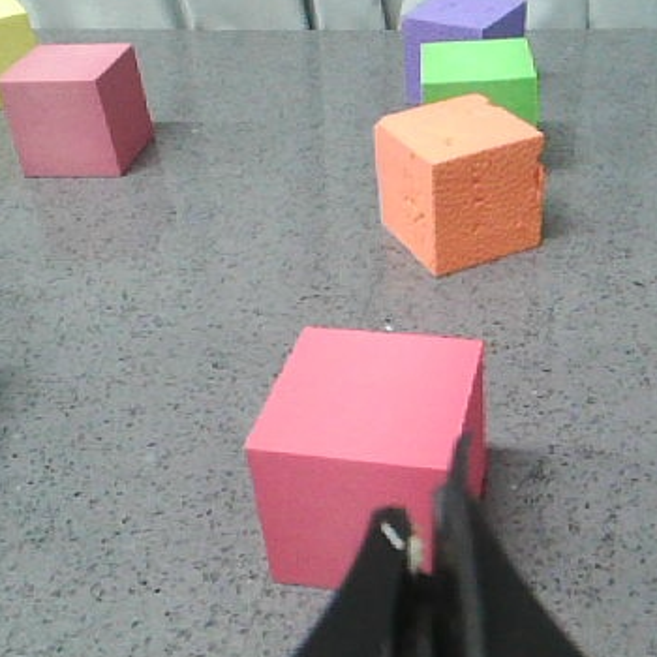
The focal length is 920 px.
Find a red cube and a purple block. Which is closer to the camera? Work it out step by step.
Red cube: pixel (72, 98), depth ≈ 52.5 cm
Purple block: pixel (457, 14), depth ≈ 57.9 cm
Compare the depths: 52.5 < 57.9
Closer to the camera: red cube
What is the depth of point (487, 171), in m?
0.425
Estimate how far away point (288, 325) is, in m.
0.420
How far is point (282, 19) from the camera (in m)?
0.757
